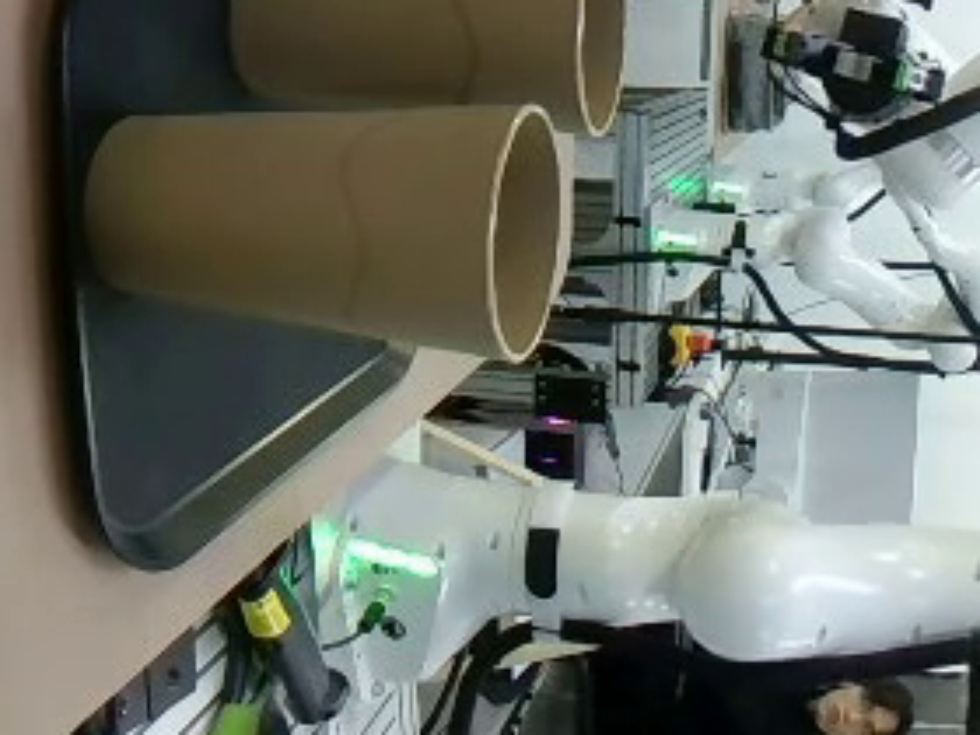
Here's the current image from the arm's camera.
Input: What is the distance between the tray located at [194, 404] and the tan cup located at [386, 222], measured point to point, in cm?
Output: Approximately 17.4 cm
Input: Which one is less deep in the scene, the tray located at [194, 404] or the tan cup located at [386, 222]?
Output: The tan cup
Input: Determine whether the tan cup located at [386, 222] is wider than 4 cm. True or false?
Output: True
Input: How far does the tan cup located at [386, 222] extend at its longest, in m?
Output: Approximately 0.172 m
